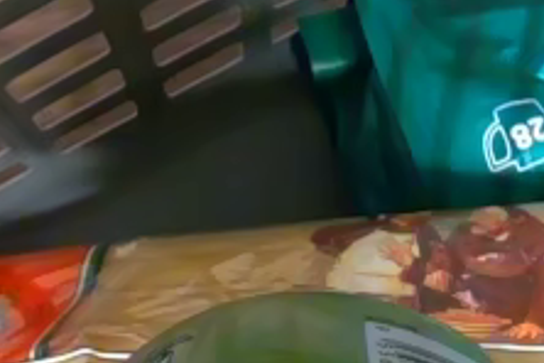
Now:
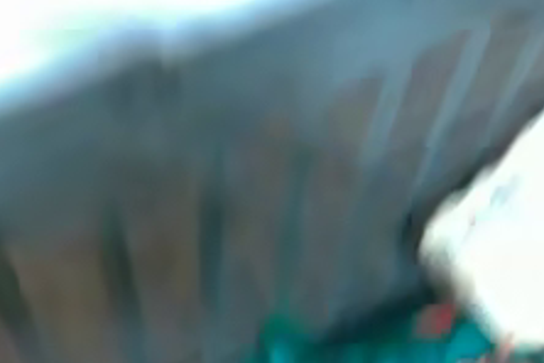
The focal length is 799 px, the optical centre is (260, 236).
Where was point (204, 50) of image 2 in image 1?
out of view
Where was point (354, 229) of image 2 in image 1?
out of view
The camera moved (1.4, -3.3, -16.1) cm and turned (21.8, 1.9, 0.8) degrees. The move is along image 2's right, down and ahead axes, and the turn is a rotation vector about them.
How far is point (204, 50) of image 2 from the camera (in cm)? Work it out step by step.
In image 1: out of view, so can't triangulate
Depth ≈ 22.3 cm
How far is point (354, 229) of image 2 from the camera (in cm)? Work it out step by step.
In image 1: out of view, so can't triangulate
Depth ≈ 34.0 cm
